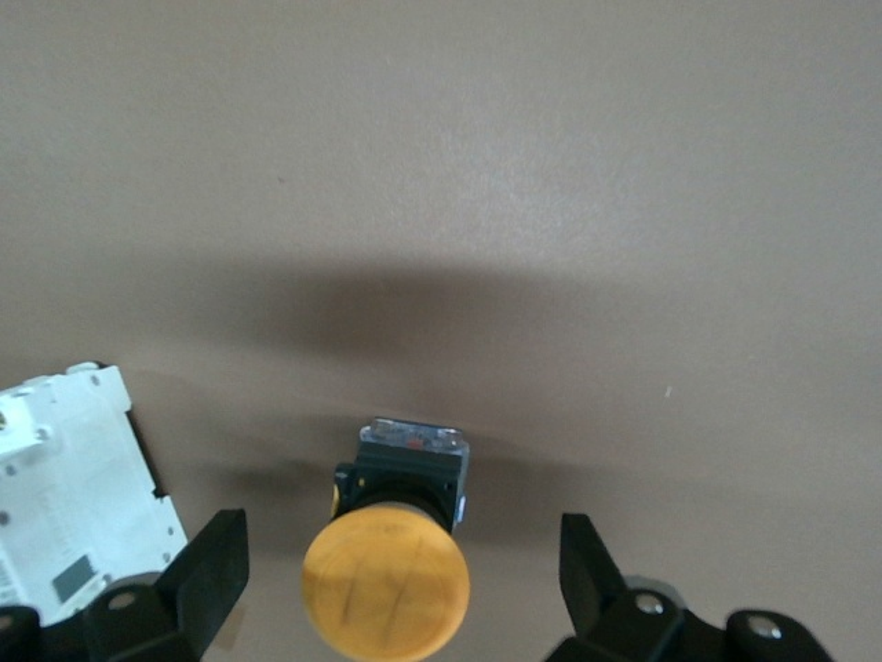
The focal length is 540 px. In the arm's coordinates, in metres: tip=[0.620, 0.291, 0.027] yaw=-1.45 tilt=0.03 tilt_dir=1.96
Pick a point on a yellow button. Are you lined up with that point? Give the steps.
Yellow button: at (383, 571)
Going straight down, the gripper lands at: (409, 527)
Error right in the picture ≈ -0.001 m
Error up in the picture ≈ 0.013 m, after correcting for the viewing angle (in raw pixels, the point is below the landing spot)
Picture right, in the arm's axes = (cos(yaw), sin(yaw)) = (cos(-1.45), sin(-1.45)) = (0.121, -0.993)
Picture up, in the arm's axes = (-sin(yaw), cos(yaw)) = (0.993, 0.121)
Move = error right · picture right + error up · picture up = -0.001 · (0.121, -0.993) + 0.013 · (0.993, 0.121) = (0.013, 0.003) m
Goal = tip + move = (0.620, 0.291) + (0.013, 0.003) = (0.633, 0.294) m
Distance to move = √(0.013² + 0.003²) = 0.013 m
Lined up (within 0.02 m)? 0.013 < 0.02, so yes
